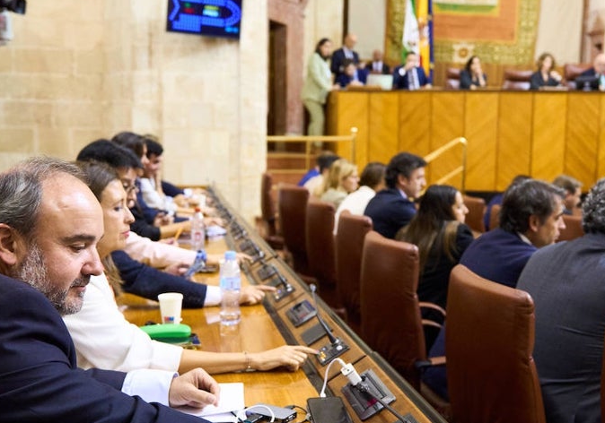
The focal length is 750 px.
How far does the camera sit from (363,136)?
933 centimetres

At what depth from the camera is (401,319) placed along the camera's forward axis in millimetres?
2846

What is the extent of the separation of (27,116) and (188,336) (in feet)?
20.8

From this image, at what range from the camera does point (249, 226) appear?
4.61m

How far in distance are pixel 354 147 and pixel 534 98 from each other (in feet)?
7.60

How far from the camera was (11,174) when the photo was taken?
1277mm

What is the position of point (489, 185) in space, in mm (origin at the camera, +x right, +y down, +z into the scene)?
(2351, -320, 9409)

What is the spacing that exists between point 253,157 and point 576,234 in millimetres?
4328

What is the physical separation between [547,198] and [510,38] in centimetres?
1133

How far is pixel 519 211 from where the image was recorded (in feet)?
9.64

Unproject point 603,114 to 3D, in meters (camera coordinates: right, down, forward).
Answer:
(3.70, -1.20, 9.20)

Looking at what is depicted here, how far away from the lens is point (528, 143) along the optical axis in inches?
364

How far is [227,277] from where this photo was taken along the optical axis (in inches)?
99.3

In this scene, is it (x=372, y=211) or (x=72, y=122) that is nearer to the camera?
(x=372, y=211)

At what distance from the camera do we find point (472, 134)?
9.30 meters

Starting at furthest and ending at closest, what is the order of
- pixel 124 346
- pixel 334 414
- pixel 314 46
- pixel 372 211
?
pixel 314 46 > pixel 372 211 > pixel 124 346 > pixel 334 414

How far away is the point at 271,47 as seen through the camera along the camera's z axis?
36.0 feet

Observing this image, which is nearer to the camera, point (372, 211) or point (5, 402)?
point (5, 402)

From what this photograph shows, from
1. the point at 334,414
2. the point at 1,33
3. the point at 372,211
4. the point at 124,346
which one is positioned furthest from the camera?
the point at 1,33

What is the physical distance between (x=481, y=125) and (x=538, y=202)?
259 inches

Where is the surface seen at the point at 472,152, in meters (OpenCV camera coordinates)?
(2.11, -0.73, 9.30)

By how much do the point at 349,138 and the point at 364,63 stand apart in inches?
128

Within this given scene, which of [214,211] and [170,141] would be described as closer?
[214,211]
